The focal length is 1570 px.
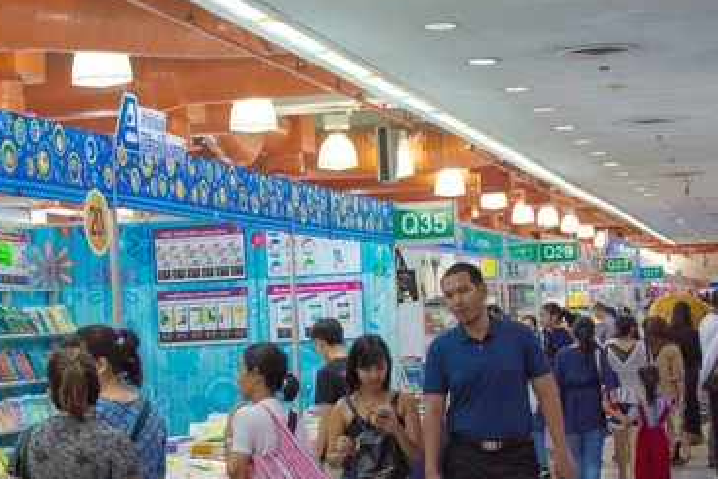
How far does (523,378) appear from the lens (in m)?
6.37

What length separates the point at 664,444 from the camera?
11361 mm

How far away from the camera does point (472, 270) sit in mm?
6361

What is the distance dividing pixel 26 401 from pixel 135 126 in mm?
3667

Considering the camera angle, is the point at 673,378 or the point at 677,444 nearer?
the point at 673,378

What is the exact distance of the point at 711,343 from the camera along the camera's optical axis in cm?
1404

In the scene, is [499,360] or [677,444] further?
[677,444]

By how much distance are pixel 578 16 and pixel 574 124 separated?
4.99m

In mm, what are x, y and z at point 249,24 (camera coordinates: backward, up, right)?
(-8024, 1103, -561)

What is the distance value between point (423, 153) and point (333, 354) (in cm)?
1109

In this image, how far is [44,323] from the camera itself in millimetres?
11369

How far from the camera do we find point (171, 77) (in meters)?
12.2

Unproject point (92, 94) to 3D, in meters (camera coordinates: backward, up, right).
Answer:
(-12.28, 1.14, -2.10)

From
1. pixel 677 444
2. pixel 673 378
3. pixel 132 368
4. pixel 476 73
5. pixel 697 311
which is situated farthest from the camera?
pixel 697 311

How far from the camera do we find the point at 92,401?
14.4 ft

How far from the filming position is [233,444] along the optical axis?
5813 mm

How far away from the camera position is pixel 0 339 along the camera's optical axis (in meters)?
10.7

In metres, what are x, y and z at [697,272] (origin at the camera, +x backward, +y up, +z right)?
(-68.24, -1.43, 14.51)

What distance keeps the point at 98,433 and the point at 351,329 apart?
890 cm

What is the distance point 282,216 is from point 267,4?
10.8 feet

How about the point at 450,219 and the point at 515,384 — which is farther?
the point at 450,219

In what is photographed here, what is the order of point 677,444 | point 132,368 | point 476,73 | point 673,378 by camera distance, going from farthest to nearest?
point 677,444, point 673,378, point 476,73, point 132,368

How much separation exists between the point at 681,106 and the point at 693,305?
10.7m
